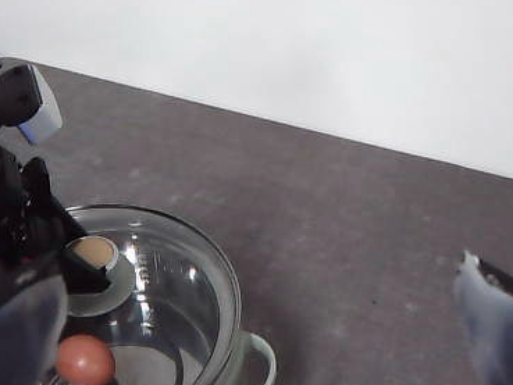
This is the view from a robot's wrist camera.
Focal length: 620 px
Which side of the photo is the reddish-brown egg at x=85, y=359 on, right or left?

left

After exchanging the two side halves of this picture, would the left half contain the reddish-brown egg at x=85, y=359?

no

